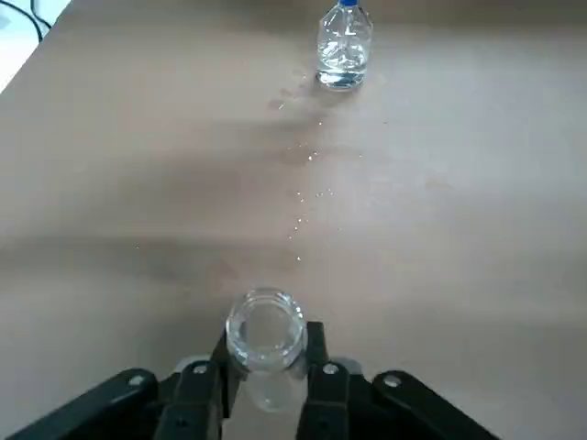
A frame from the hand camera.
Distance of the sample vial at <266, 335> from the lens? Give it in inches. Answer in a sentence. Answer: The depth at the sample vial at <266, 335> is 5.3 in.
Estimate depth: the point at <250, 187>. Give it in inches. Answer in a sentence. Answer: Seen from the camera, the point at <250, 187> lies at a depth of 13.0 in.
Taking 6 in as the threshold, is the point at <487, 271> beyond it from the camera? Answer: yes
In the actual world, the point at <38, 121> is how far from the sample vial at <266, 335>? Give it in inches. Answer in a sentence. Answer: From the point at <38, 121> to the sample vial at <266, 335> it is 15.8 in.
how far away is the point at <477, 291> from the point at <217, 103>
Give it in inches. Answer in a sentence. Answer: Between the point at <217, 103> and the point at <477, 291>, the distance is 12.7 in.
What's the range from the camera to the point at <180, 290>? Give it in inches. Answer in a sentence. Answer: By my estimate, the point at <180, 290> is 10.8 in from the camera.
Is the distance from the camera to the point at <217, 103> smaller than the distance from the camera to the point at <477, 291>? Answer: no
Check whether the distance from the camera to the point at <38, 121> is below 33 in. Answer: yes
